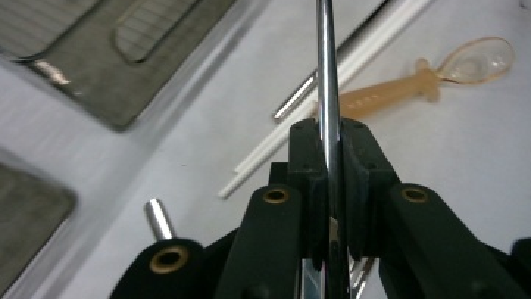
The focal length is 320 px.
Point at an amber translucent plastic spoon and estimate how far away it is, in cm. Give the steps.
Location: (480, 59)
Opposite edges: (419, 59), (433, 100)
Apparent span = sqrt((433 - 419)^2 + (100 - 59)^2) = 43 px
True span: about 2.7 cm
Depth = focal length * true span / apparent span = 320 * 2.7 / 43 = 20.1 cm
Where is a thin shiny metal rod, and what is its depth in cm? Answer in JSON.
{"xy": [337, 279], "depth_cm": 7.8}
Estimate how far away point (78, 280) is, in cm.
16.7
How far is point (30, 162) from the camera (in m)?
0.199
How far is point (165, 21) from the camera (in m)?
0.194
